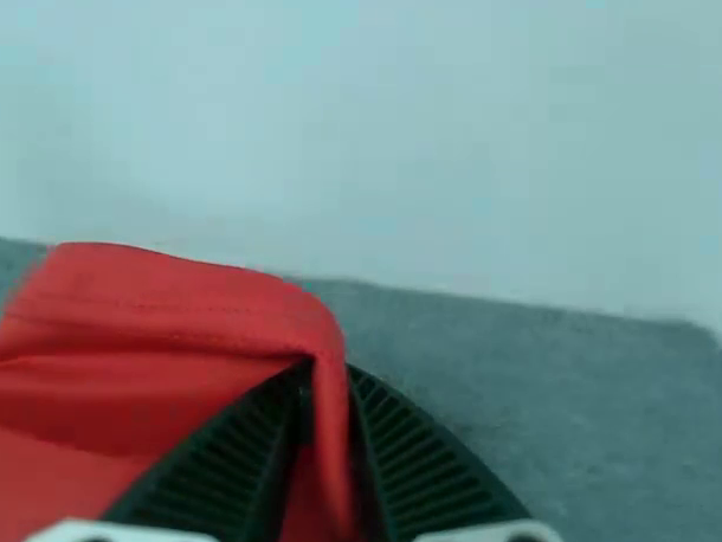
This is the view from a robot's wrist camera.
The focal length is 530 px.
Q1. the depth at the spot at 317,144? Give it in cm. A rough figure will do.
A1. 42 centimetres

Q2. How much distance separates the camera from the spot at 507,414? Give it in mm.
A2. 439 millimetres

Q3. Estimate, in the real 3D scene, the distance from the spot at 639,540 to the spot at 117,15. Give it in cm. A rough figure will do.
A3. 51 centimetres

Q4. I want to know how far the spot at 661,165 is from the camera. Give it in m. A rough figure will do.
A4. 0.44 metres

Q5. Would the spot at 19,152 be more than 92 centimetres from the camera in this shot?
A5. no

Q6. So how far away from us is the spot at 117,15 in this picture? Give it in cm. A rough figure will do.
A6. 34 centimetres

